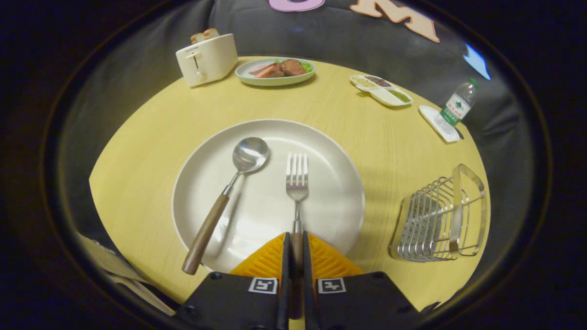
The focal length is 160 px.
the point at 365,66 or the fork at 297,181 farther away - The point at 365,66
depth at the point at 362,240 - 152 mm
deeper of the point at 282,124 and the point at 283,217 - The point at 282,124
